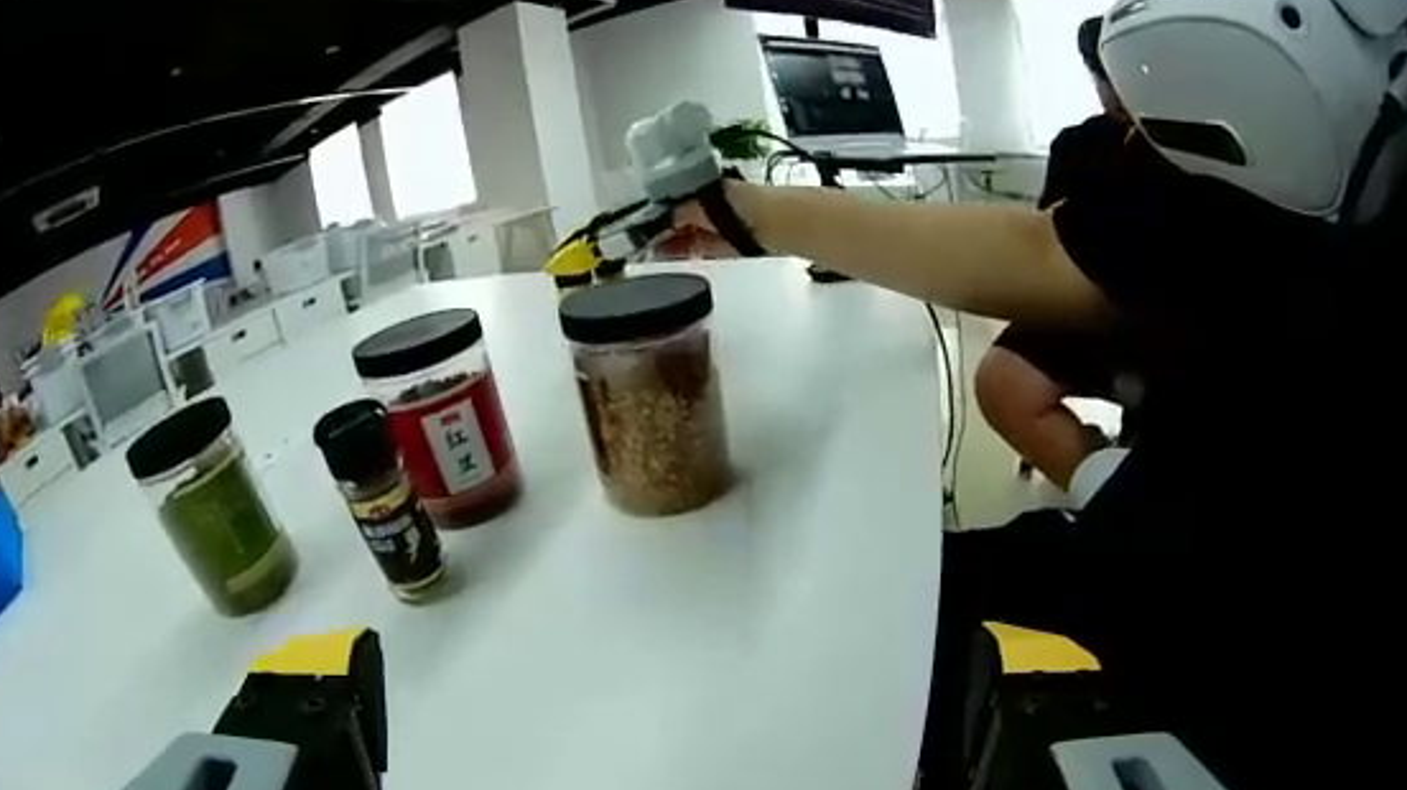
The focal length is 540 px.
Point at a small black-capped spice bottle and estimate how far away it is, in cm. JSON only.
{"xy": [353, 434], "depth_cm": 21.5}
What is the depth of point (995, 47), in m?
3.350
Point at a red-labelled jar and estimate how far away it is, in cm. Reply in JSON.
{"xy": [426, 368], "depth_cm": 27.7}
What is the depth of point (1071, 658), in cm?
7.0
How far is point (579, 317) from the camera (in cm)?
26.5
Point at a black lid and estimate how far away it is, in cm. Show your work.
Pixel: (641, 307)
Opposite edges: (560, 319), (709, 297)
Size in pixels = √((709 − 560)² + (319 − 297)²) = 151 px
Physical size ≈ 7.7 cm
Depth = focal length × physical size ÷ size in pixels = 540 × 7.7 ÷ 151 = 27.5 cm
